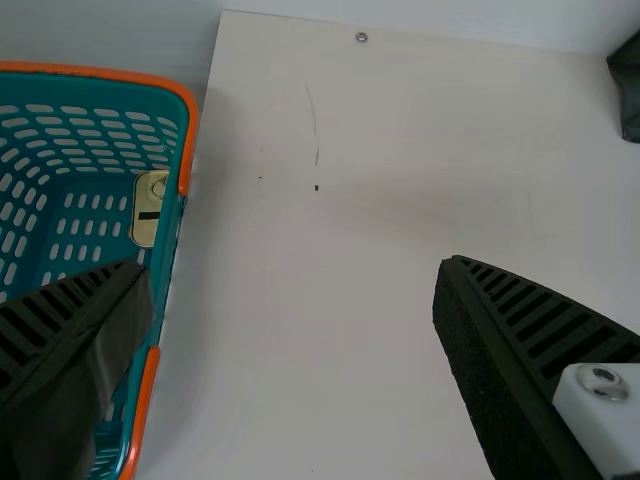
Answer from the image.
(1) What's the spatial distance between the basket at <172, 214> and point <191, 134>?
[a] 5.0 inches [b] 2.9 inches [c] 8.5 inches [d] 1.7 inches
Solution: [b] 2.9 inches
(2) For this image, is the camera closer to point <246, 19> or not, when compared with the basket at <172, 214>?
[a] No [b] Yes
Solution: [a] No
(3) point <191, 134> vs point <517, 42>, which is further away
[a] point <517, 42> [b] point <191, 134>
Solution: [a] point <517, 42>
(4) Point <317, 430> is how far from the camera?
[a] 6.1 inches [b] 13.0 inches
Solution: [b] 13.0 inches
(5) What is the distance between the camera and point <283, 354>?
[a] 13.7 inches [b] 29.5 inches
Solution: [a] 13.7 inches
(6) Find the depth of point <289, 179>.
[a] 15.8 inches [b] 11.2 inches
Solution: [a] 15.8 inches
(7) how far away is point <358, 408> from the camera in this shot
[a] 13.3 inches [b] 22.1 inches
Solution: [a] 13.3 inches
(8) If you measured straight from point <246, 19> to point <517, 42> with a ruler, what would you get?
[a] 20.9 inches [b] 8.4 inches [c] 5.3 inches [d] 13.2 inches
Solution: [d] 13.2 inches
